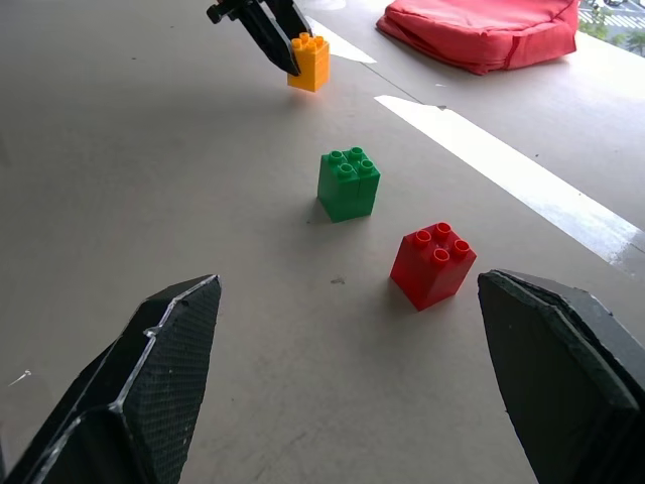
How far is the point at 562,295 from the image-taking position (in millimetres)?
75

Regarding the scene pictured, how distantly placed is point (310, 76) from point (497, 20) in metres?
0.290

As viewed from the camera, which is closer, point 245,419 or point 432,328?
point 245,419

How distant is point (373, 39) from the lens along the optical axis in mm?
514

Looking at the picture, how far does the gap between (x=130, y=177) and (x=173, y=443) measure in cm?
25.8

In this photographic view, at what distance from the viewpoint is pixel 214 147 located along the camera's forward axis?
0.323 meters

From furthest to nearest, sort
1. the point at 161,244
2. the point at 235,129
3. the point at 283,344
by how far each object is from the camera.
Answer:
the point at 235,129, the point at 161,244, the point at 283,344

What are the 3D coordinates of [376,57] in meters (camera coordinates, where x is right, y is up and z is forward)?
(0.073, 0.222, 0.478)

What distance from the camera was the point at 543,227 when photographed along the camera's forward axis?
293 millimetres

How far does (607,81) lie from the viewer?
1.608 feet

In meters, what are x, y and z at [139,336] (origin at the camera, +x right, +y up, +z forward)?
(-0.030, -0.016, 0.068)

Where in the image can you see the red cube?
(433,264)

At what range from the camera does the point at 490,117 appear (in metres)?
0.401

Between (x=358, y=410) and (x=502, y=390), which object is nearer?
(x=502, y=390)

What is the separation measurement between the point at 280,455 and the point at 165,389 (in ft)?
0.416

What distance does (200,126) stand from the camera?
1.118 feet

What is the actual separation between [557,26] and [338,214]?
0.431 m

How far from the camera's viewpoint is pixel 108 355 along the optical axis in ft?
0.212
